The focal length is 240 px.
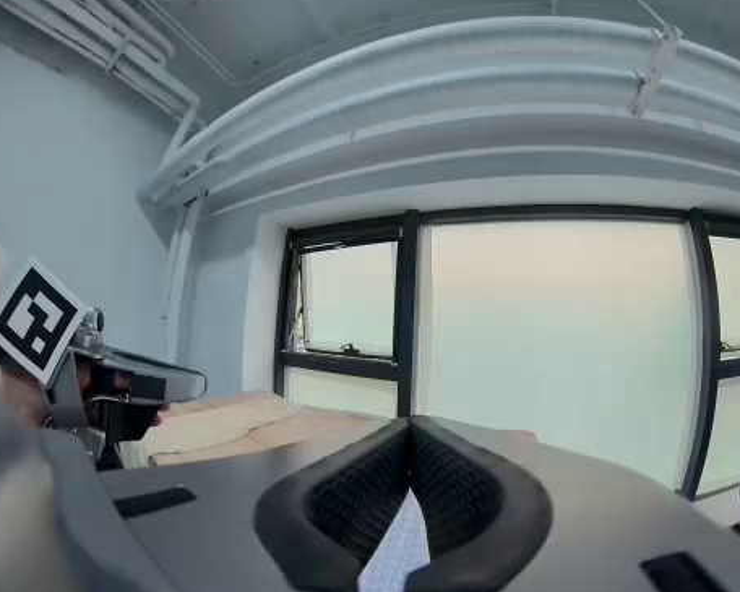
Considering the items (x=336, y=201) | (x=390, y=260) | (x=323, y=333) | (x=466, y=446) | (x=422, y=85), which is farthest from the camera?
(x=323, y=333)

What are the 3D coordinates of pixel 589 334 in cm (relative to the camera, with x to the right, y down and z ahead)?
(110.3, 20.3, 93.3)

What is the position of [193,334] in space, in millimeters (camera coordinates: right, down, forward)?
(-1361, 292, 1721)

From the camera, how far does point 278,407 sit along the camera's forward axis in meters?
1.03

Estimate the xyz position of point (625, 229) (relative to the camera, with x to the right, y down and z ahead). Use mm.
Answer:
(1385, -380, 888)

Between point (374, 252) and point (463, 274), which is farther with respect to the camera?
point (374, 252)

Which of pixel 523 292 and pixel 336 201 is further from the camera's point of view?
pixel 336 201

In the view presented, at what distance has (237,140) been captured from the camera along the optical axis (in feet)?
3.65

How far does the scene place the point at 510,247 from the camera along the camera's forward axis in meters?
1.18

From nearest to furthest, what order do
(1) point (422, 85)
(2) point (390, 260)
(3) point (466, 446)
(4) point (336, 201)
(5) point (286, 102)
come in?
(3) point (466, 446) → (1) point (422, 85) → (5) point (286, 102) → (4) point (336, 201) → (2) point (390, 260)

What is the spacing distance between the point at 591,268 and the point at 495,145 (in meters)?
0.81

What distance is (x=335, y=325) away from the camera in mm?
1665

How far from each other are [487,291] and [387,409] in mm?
868

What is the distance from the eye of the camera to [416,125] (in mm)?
983

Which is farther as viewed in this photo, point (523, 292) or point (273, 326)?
point (273, 326)

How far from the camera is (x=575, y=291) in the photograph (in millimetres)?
996

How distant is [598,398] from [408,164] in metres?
1.55

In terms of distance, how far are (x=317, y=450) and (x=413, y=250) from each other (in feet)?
4.24

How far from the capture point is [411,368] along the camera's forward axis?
1.22 metres

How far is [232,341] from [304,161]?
3.838ft

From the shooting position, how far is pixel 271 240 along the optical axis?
64.10 inches

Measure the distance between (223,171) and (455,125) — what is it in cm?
135.4

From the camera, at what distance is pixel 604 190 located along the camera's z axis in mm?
795
